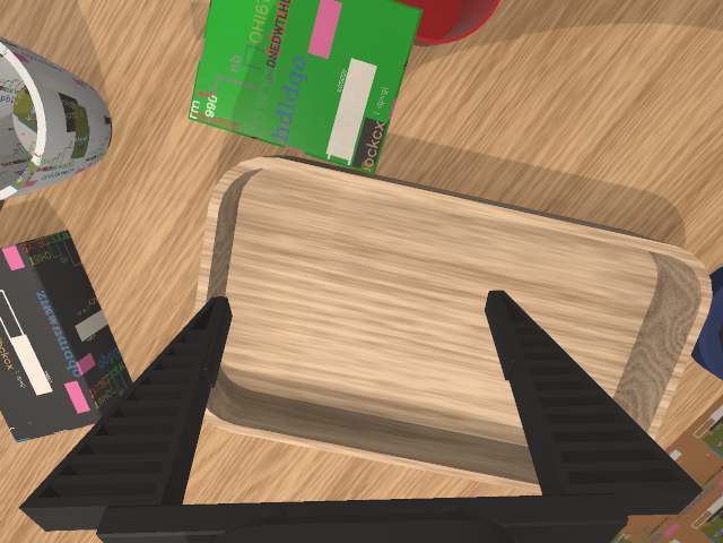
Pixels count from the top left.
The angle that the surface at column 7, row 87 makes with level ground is 79 degrees.
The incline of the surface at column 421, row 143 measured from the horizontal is 0 degrees.
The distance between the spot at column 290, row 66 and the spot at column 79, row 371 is 25.4 cm.
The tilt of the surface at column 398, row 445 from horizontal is 90 degrees.
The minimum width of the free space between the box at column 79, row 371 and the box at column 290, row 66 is 15.9 cm.
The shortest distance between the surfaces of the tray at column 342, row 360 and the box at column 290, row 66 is 0.8 cm.
